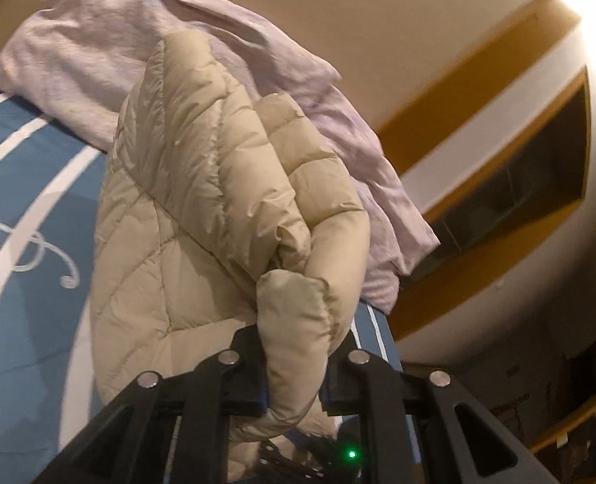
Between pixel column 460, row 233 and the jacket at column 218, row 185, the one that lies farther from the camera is pixel column 460, row 233.
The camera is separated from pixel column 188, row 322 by 0.12 m.
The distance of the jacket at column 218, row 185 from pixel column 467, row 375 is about 4.87 m.
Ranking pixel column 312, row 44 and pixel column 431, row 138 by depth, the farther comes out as pixel column 431, row 138.
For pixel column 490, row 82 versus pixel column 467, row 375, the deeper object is pixel column 467, row 375.
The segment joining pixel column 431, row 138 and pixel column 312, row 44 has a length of 0.41 m.
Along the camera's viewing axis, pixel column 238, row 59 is 0.37 m out.
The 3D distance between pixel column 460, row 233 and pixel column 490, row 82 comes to 1.15 m.
